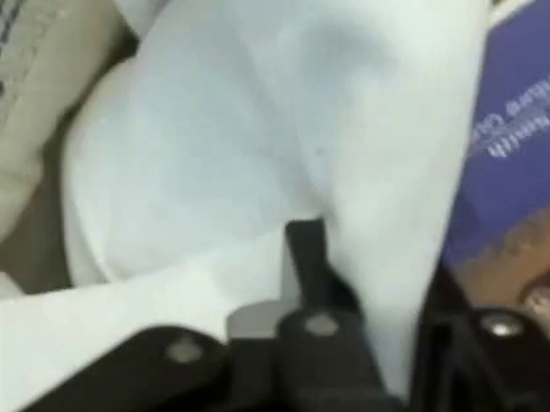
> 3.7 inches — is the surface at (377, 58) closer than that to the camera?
no
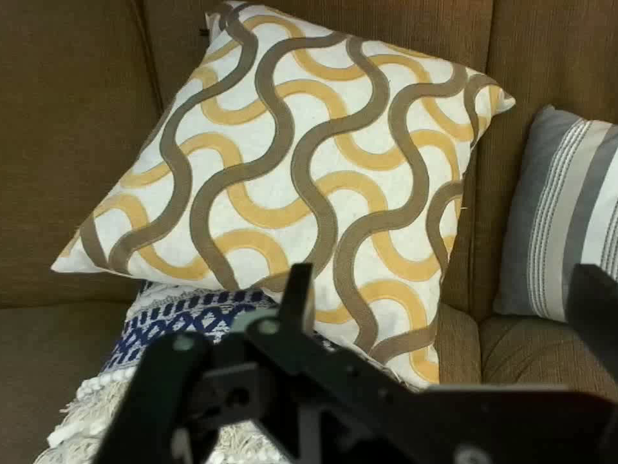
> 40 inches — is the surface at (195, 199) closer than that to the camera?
yes
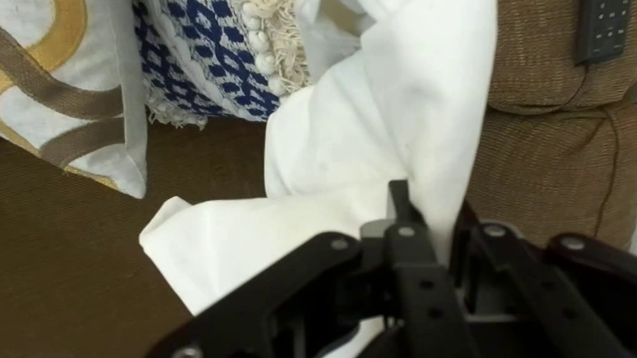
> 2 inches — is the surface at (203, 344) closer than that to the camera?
no
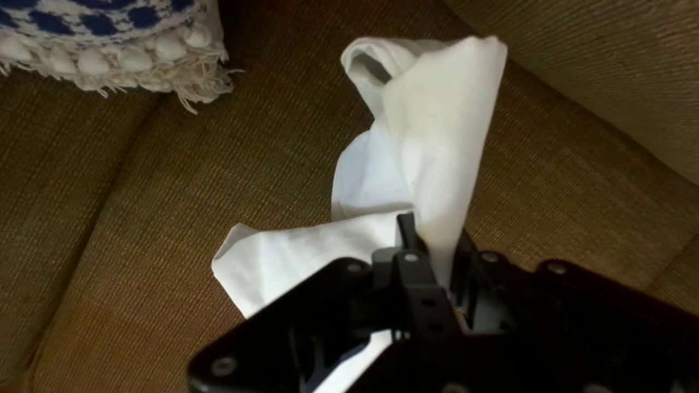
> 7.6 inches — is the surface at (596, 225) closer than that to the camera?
no
